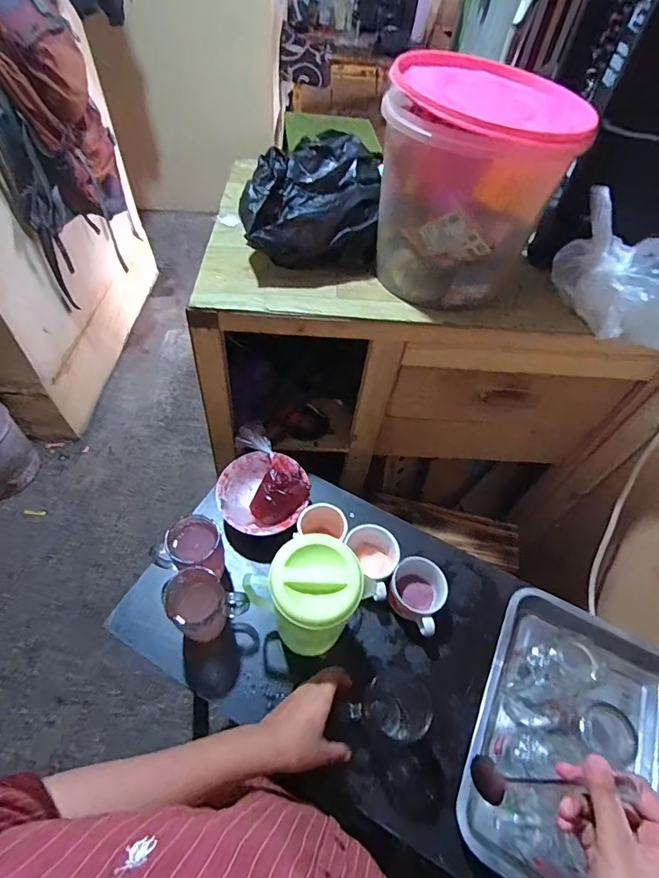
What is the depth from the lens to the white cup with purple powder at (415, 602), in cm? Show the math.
Edge pixels: (422, 557), (422, 635)
Actual size parallel to the image plane ≈ 12.1 cm
Size in pixels = 635 − 557 = 78 px
Focal length ≈ 440 px
Depth = focal length × actual size ÷ size in pixels = 440 × 12.1 ÷ 78 = 68.3 cm
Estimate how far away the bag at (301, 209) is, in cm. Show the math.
Edge pixels: (239, 201), (379, 201)
Actual size parallel to the image plane ≈ 22.3 cm
Size in pixels = 379 − 239 = 140 px
Depth = focal length × actual size ÷ size in pixels = 440 × 22.3 ÷ 140 = 70.1 cm
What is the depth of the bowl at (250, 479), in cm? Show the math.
Edge pixels: (215, 493), (308, 493)
Actual size parallel to the image plane ≈ 15.9 cm
Size in pixels = 308 − 215 = 93 px
Depth = focal length × actual size ÷ size in pixels = 440 × 15.9 ÷ 93 = 75.2 cm
